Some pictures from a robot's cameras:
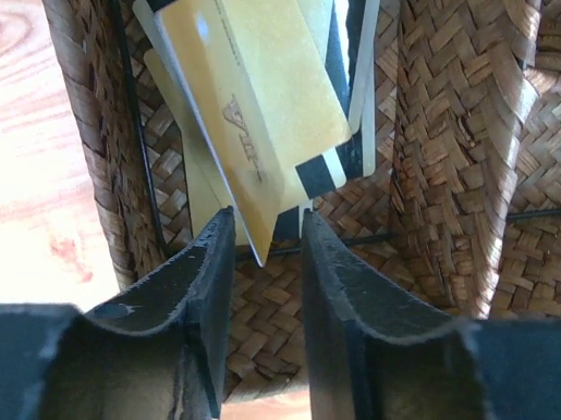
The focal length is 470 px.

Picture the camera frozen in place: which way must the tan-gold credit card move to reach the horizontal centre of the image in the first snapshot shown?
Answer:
Right
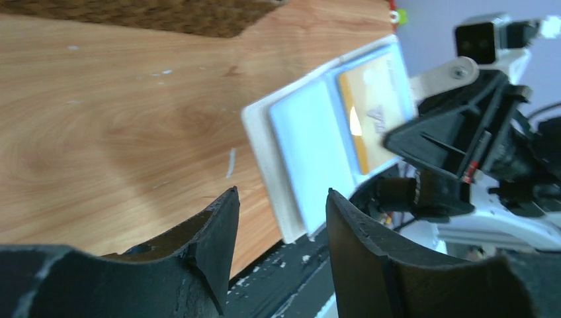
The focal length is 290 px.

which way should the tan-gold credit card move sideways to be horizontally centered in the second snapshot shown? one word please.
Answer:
Left
